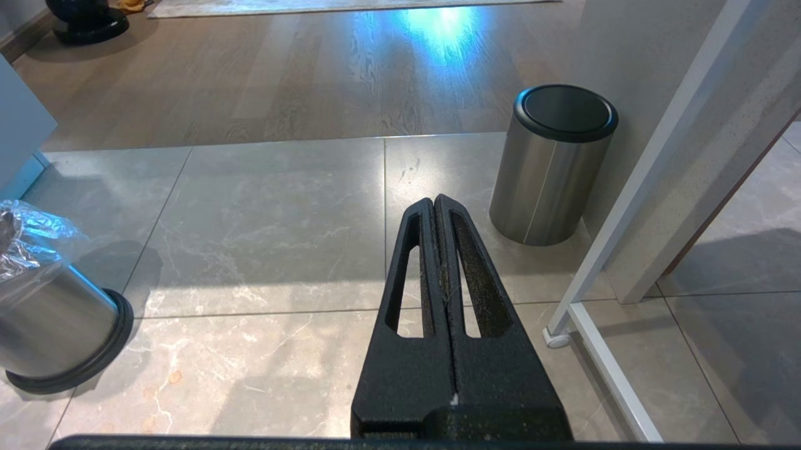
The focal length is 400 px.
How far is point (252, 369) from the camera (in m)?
0.761
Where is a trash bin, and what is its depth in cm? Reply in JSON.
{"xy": [563, 125], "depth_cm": 76.1}
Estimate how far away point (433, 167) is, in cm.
110.4
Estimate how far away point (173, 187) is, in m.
1.078
